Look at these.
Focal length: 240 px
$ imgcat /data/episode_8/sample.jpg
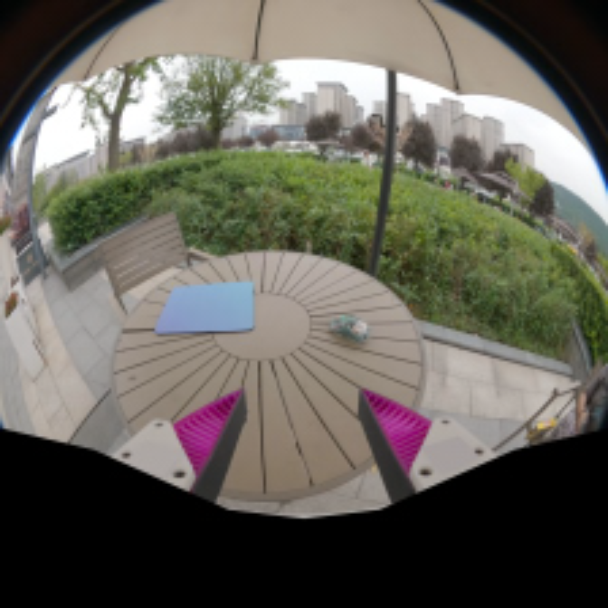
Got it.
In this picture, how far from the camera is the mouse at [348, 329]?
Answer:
21 inches.
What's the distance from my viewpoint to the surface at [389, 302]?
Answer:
26 inches.
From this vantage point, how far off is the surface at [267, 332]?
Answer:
22 inches.
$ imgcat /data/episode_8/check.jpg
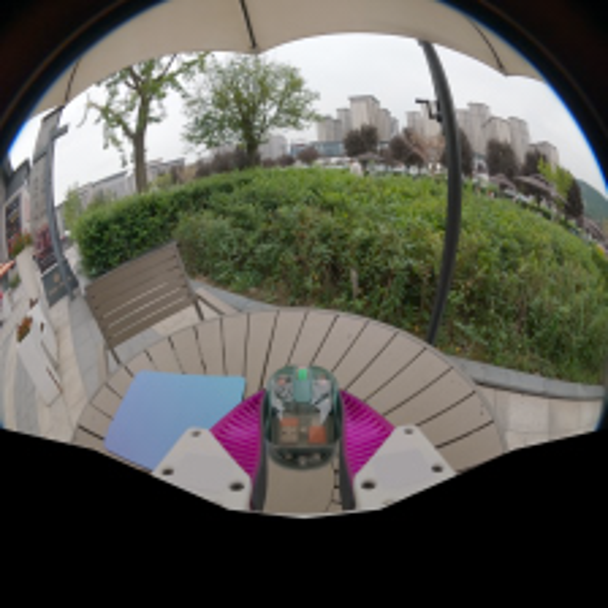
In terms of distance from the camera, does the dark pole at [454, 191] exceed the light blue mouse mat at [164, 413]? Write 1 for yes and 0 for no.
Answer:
1
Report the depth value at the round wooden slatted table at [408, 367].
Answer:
15 inches.
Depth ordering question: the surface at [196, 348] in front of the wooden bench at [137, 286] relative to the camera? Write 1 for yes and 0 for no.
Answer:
1
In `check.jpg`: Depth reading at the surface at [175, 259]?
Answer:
36 inches.
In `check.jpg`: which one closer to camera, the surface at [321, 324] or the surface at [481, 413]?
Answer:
The surface at [481, 413].
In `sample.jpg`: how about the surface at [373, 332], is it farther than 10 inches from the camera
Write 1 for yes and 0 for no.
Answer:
1
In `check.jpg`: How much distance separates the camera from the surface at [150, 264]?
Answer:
33 inches.
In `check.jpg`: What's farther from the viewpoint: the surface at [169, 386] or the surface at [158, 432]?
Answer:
The surface at [169, 386].
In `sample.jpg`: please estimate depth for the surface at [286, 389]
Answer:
17 inches.
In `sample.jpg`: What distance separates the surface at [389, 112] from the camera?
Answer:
30 inches.
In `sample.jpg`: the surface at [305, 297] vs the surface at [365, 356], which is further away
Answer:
The surface at [305, 297].
